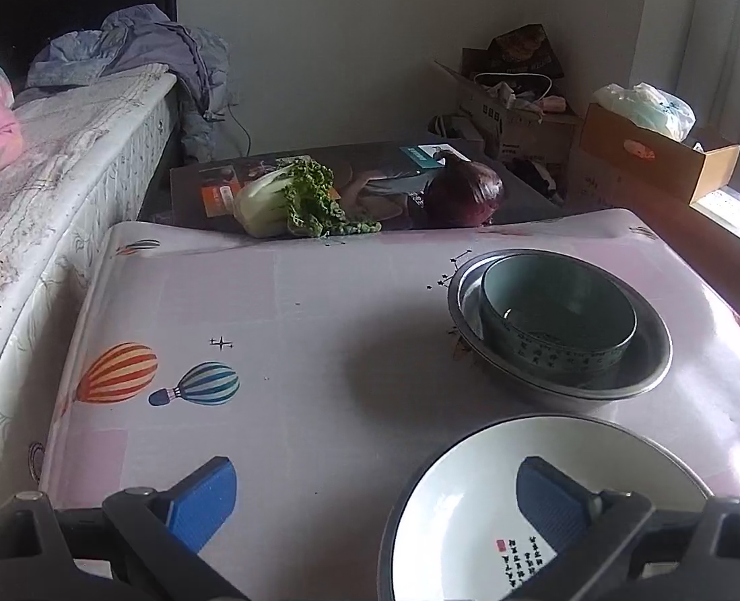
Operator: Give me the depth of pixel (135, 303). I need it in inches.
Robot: Approx. 15.6 inches
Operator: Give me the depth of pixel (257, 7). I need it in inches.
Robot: Approx. 57.6 inches
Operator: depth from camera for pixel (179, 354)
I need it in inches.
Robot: Approx. 13.7 inches
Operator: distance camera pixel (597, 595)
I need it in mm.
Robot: Approx. 60 millimeters
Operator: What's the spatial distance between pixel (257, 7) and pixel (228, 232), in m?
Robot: Approx. 1.282 meters
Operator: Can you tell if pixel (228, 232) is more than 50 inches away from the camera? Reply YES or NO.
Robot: NO
